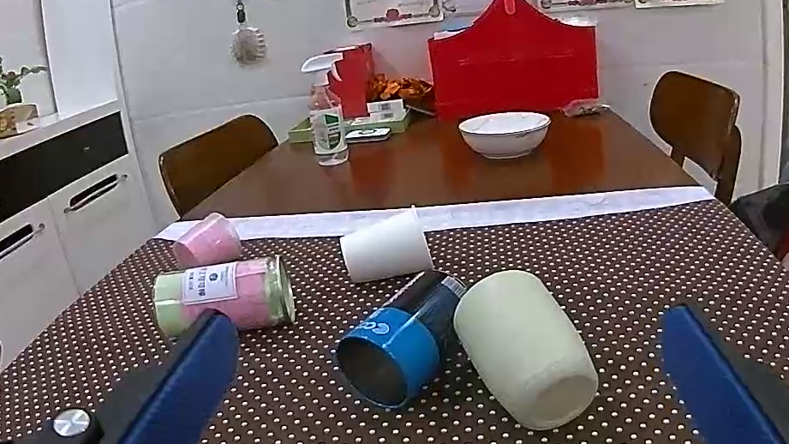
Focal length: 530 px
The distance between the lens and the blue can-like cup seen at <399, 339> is 35.4 cm.
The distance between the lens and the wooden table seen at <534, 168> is 87.5 cm.
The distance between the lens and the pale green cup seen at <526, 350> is 32.3 cm.
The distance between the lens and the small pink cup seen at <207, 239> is 58.9 cm.
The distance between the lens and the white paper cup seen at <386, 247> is 53.9 cm.
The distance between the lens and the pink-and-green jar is 44.7 cm.
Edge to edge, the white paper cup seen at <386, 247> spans 5.9 cm.
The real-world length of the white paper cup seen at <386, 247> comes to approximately 8.8 cm.
